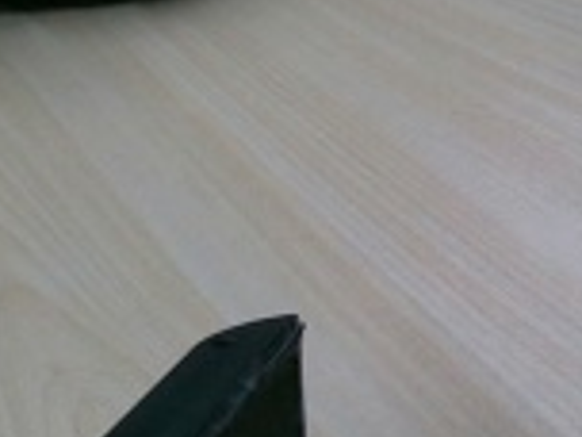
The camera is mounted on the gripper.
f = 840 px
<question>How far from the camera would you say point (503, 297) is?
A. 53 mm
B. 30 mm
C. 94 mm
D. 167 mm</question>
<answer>D. 167 mm</answer>
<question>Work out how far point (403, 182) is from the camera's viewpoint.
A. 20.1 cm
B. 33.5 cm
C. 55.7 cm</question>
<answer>A. 20.1 cm</answer>
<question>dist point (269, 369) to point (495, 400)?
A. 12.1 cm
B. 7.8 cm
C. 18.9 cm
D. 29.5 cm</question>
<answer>B. 7.8 cm</answer>
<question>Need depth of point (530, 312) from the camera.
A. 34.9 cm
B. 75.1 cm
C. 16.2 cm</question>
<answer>C. 16.2 cm</answer>
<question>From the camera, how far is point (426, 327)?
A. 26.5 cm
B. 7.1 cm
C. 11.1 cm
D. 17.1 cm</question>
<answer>D. 17.1 cm</answer>
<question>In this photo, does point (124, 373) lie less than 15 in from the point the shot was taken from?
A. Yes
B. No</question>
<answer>A. Yes</answer>
